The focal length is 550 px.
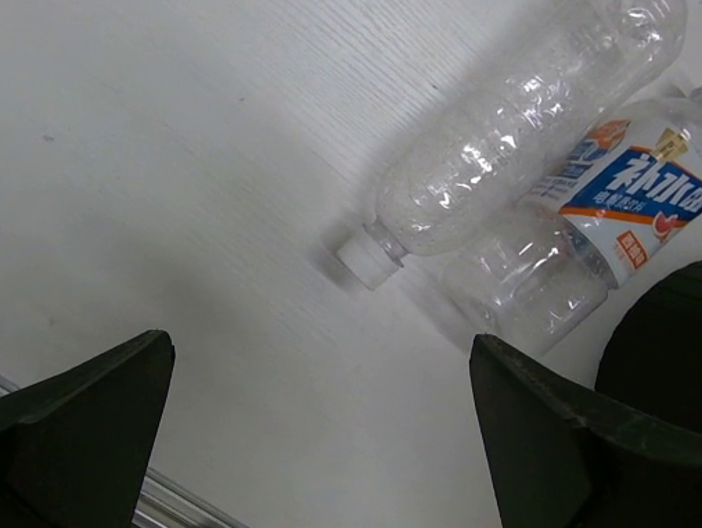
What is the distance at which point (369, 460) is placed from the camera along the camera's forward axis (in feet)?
1.18

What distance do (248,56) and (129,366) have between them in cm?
22.8

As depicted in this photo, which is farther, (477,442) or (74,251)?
(477,442)

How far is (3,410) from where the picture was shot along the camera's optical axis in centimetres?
8.6

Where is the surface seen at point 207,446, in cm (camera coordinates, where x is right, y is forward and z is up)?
(-9.3, 34.2, -11.7)

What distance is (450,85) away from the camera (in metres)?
0.32

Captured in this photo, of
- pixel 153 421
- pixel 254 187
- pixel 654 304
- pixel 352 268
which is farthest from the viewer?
pixel 654 304

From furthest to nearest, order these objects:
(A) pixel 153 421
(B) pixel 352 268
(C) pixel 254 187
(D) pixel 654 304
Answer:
1. (D) pixel 654 304
2. (C) pixel 254 187
3. (B) pixel 352 268
4. (A) pixel 153 421

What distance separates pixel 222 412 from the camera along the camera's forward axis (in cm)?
33.9

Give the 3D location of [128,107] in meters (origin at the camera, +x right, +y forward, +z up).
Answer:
(-0.122, 0.297, 0.086)

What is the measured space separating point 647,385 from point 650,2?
0.696ft

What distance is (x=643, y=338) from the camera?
341 mm

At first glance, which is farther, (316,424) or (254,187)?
(316,424)

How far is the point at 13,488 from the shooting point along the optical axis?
75 millimetres

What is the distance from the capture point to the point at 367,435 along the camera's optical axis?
14.02 inches

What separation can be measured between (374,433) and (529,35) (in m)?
0.26

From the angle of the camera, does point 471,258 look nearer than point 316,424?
Yes

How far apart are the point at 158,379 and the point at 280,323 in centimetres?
19.5

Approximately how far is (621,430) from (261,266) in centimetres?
26.2

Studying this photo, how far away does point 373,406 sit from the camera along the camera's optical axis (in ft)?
1.16

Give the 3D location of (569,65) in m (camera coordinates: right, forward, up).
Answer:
(0.119, 0.301, 0.108)

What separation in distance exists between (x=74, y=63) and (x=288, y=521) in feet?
1.02

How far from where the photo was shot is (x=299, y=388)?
1.125 feet
